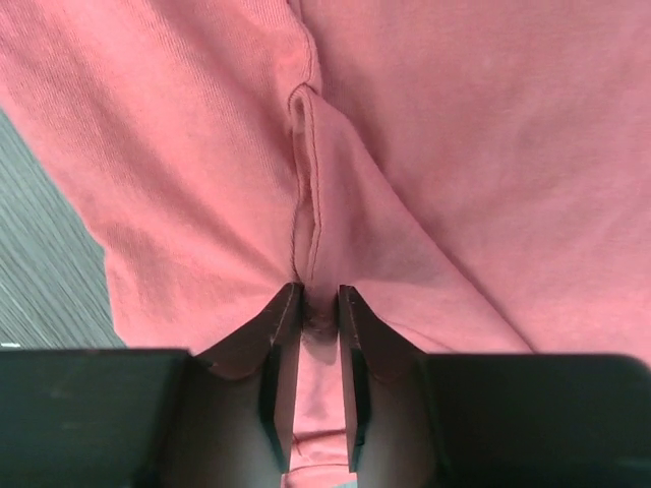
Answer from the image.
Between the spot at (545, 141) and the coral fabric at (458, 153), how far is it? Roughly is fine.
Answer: 1 inch
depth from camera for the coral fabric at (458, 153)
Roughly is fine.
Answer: 5 inches
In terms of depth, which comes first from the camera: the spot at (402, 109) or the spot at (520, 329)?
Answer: The spot at (402, 109)
